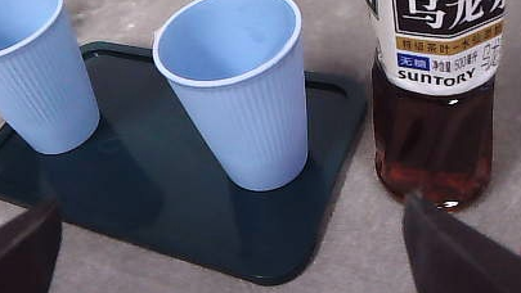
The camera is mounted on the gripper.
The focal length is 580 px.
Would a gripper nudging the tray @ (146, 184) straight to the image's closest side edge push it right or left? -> Left
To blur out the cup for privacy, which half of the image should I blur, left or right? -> Left
